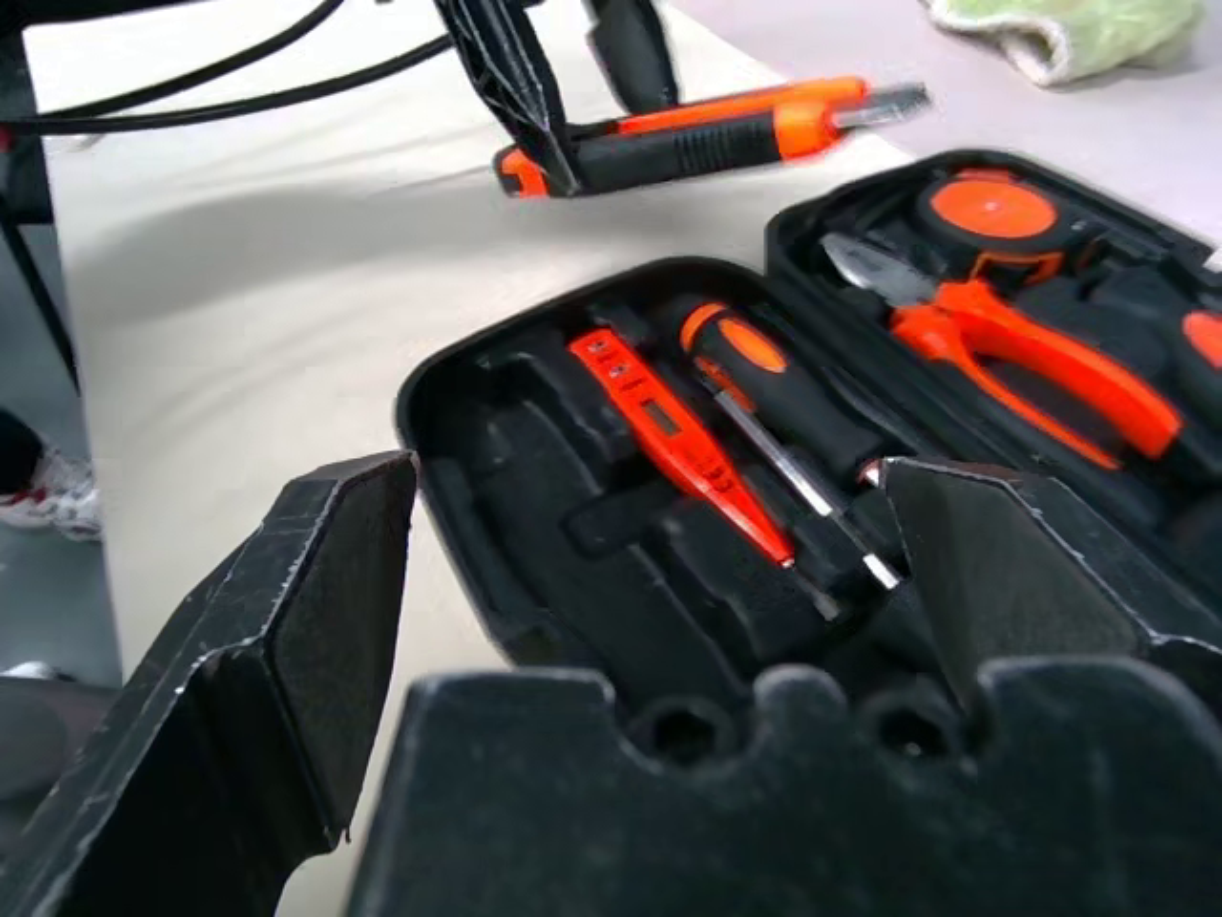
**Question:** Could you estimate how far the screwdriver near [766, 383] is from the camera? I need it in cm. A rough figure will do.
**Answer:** 24cm

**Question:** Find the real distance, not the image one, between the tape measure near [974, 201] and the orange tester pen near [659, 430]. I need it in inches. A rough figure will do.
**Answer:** 6in

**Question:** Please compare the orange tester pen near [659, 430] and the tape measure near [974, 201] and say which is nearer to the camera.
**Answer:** the orange tester pen

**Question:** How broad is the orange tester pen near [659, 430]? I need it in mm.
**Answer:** 20mm

